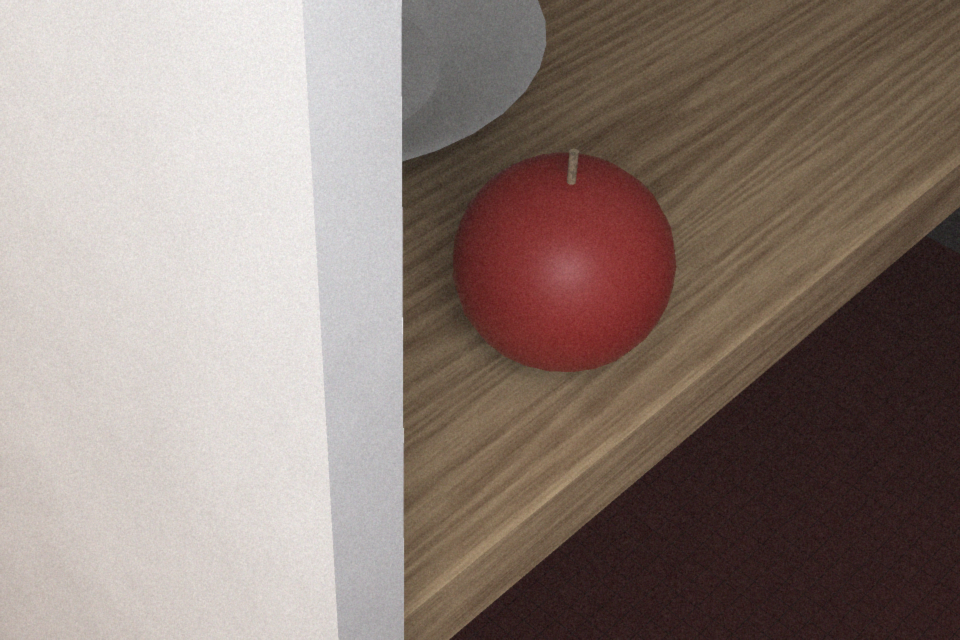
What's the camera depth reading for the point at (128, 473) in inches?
15 inches
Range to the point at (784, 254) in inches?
19 inches
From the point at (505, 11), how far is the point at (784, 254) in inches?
6 inches
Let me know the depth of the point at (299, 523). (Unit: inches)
12 inches
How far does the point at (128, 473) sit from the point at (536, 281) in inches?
5 inches
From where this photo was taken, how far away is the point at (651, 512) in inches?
57 inches
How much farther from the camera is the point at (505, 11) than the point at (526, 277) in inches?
6 inches
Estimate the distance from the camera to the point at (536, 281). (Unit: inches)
16 inches
